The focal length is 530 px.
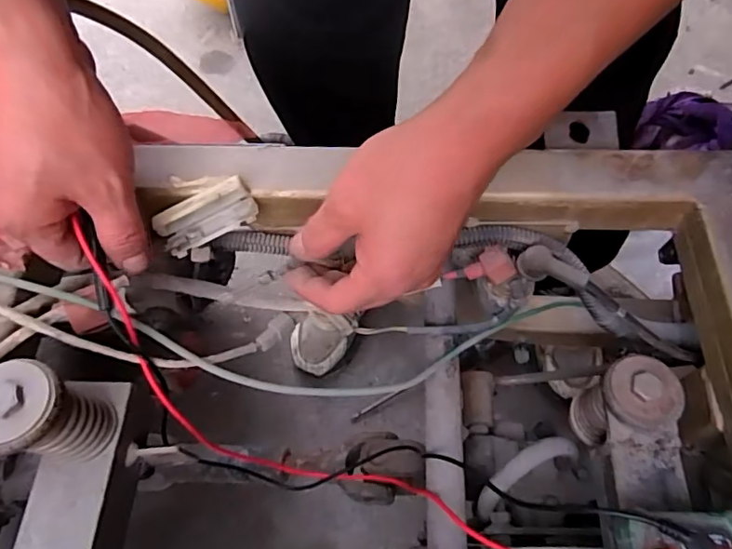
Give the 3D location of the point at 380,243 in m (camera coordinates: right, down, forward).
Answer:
(0.008, -0.015, 0.259)

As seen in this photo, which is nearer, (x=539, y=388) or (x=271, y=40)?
(x=271, y=40)

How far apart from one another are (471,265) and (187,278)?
197 millimetres

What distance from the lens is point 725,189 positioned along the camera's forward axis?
12.50 inches

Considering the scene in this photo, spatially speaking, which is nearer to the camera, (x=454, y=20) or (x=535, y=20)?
(x=535, y=20)

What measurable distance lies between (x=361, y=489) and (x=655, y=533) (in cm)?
24.4

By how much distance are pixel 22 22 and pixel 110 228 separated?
9.7 cm

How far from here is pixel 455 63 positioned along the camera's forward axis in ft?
3.519

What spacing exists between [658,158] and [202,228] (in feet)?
0.945

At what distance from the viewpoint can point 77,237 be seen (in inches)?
11.45

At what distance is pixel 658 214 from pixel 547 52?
16.6 centimetres

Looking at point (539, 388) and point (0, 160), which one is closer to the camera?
point (0, 160)

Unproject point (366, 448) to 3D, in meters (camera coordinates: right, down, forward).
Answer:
(0.001, 0.145, 0.437)

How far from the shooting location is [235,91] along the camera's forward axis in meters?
1.124

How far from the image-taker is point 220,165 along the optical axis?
34.3cm

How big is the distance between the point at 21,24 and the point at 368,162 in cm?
15.6

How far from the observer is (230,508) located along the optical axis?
2.257 ft

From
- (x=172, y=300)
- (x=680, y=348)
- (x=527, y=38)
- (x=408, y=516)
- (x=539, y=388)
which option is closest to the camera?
(x=527, y=38)

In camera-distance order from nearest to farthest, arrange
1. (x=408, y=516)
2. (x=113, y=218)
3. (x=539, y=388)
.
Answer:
(x=113, y=218) < (x=408, y=516) < (x=539, y=388)

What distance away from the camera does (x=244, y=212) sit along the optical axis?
33.3 cm

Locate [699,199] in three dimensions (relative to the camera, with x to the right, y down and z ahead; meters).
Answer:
(0.203, -0.045, 0.315)

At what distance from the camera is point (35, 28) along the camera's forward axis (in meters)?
0.237

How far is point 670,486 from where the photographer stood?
27.4 centimetres
